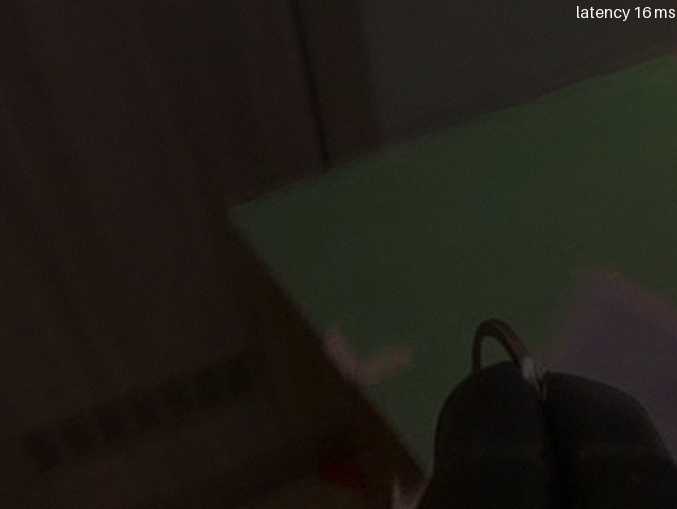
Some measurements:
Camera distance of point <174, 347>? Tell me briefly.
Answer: Point <174, 347> has a depth from the camera of 92.6 cm.
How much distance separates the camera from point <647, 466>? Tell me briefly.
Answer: Along the camera's viewing axis, point <647, 466> is 7.0 cm out.
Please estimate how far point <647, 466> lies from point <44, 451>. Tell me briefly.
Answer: In the real scene, point <647, 466> and point <44, 451> are separated by 94.0 cm, point to point.
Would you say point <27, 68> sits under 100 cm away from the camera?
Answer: yes
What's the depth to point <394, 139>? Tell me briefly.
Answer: The distance between the lens and point <394, 139> is 73.5 cm.
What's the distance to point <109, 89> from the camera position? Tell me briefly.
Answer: The z-distance from the camera to point <109, 89> is 80.4 cm.
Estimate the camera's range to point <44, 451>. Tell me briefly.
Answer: The camera sees point <44, 451> at a depth of 93.3 cm.
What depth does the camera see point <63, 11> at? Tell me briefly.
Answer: The z-distance from the camera to point <63, 11> is 76.6 cm.
